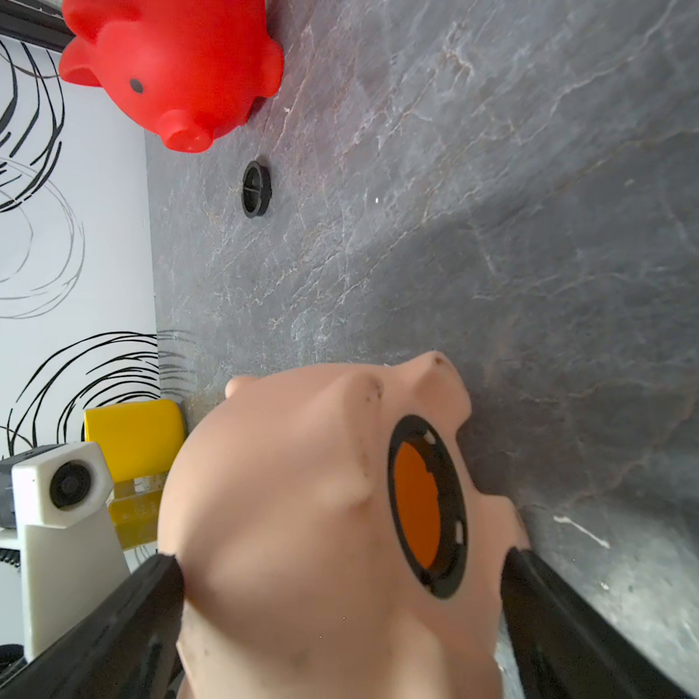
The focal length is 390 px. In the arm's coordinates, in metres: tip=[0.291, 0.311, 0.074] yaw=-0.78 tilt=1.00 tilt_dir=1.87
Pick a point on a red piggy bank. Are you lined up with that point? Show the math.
Red piggy bank: pixel (181, 59)
Spot straight below the gripper: (363, 574)
Error right in the picture ~ -0.150 m
Error up in the picture ~ 0.185 m
Picture right, in the arm's axes = (cos(yaw), sin(yaw)) = (cos(-0.78), sin(-0.78)) = (0.711, -0.703)
Picture up, in the arm's axes = (-sin(yaw), cos(yaw)) = (0.703, 0.711)
Move = error right * picture right + error up * picture up = -0.150 * (0.711, -0.703) + 0.185 * (0.703, 0.711) = (0.023, 0.237) m
Target = tip + move = (0.291, 0.311) + (0.023, 0.237) = (0.314, 0.548) m
Distance to move = sqrt(0.023**2 + 0.237**2) = 0.238 m
Lined up (within 0.02 m)? 0.238 >= 0.02, so no
